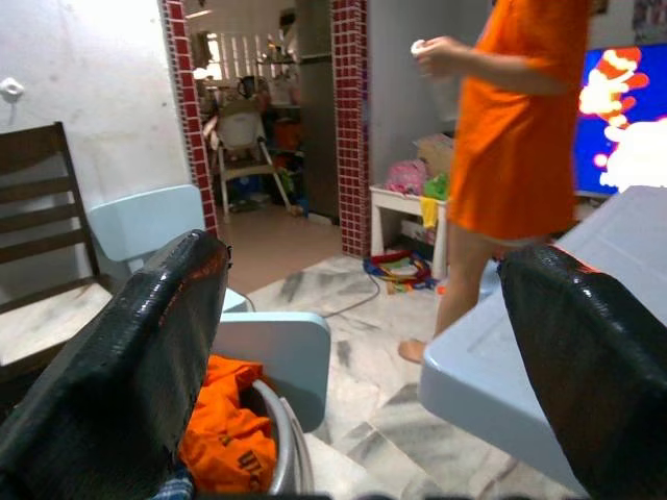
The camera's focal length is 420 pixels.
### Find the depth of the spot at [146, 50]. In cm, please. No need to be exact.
132 centimetres

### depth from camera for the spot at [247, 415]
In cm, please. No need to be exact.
48 centimetres

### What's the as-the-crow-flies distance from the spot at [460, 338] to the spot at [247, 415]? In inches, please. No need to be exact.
11 inches

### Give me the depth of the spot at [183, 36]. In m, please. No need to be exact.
1.37 metres

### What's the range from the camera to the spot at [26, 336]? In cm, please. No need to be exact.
98 centimetres

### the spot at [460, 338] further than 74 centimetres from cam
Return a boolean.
False

